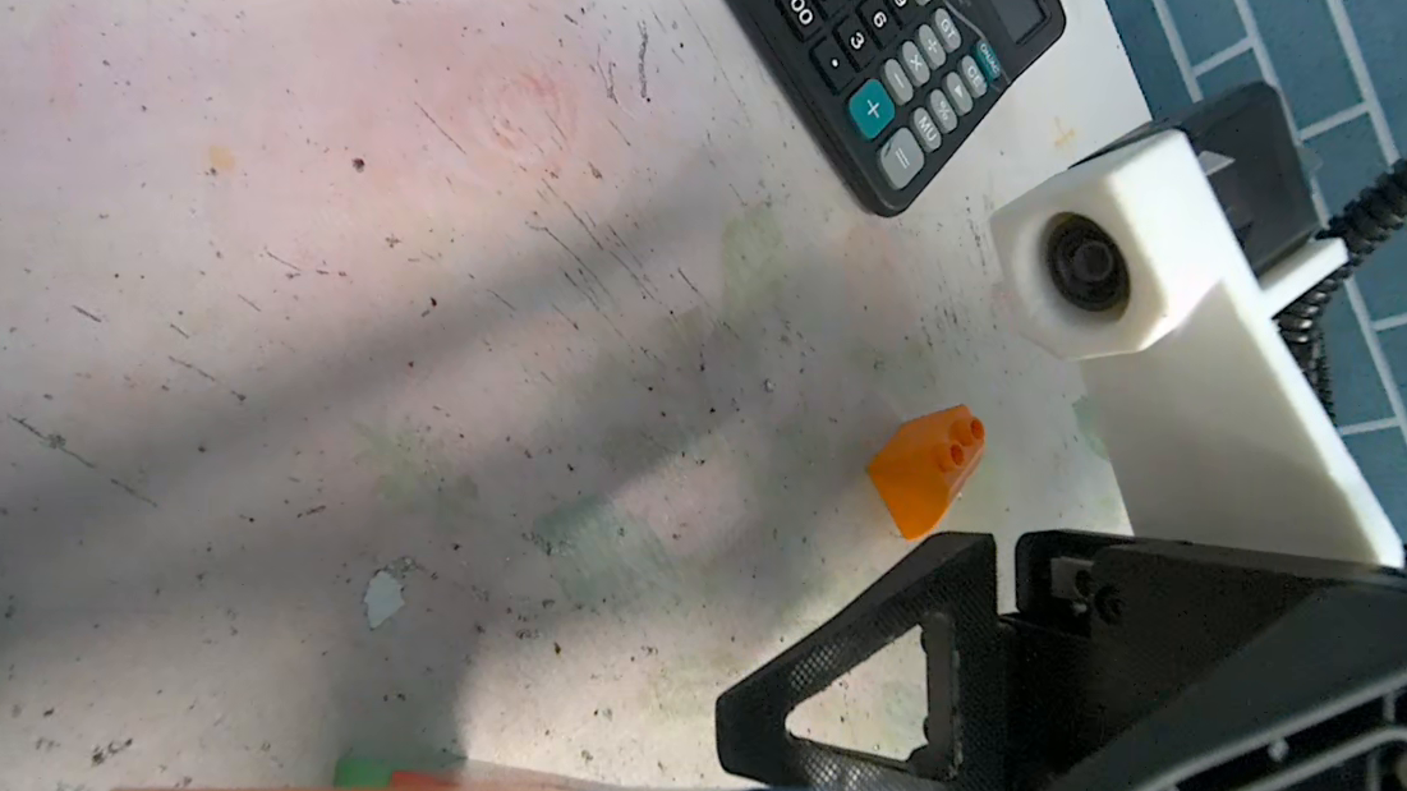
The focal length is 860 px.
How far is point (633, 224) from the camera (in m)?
0.274
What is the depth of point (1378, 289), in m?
0.544
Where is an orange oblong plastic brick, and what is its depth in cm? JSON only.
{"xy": [919, 470], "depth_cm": 30.6}
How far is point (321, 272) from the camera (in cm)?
21.3
